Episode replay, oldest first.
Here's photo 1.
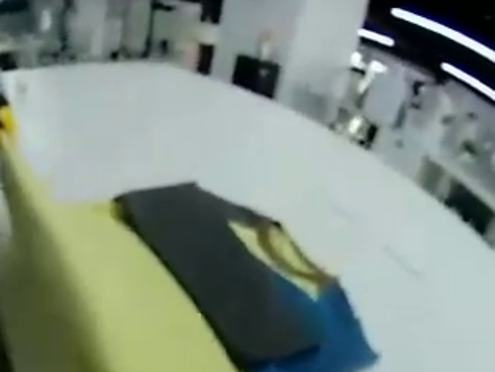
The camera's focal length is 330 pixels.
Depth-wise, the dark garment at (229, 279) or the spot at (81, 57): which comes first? the dark garment at (229, 279)
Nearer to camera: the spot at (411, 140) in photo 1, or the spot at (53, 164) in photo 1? the spot at (53, 164) in photo 1
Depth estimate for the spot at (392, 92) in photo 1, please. 239 cm
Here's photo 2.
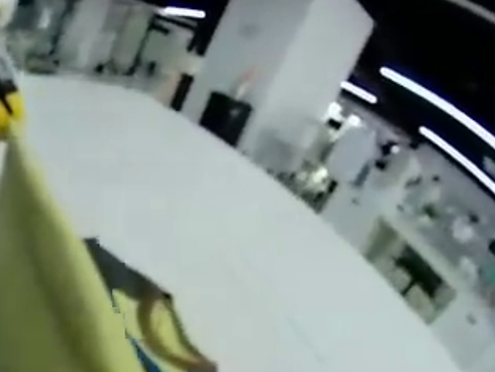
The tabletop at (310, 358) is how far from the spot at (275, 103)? 278 cm
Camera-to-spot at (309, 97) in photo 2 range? 329 cm
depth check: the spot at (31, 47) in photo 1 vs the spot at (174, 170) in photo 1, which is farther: the spot at (31, 47) in photo 1
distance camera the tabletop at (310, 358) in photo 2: 46 cm
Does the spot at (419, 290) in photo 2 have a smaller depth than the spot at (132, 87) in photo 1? no
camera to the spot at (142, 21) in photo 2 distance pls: 570 cm
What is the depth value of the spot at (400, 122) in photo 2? 624 cm
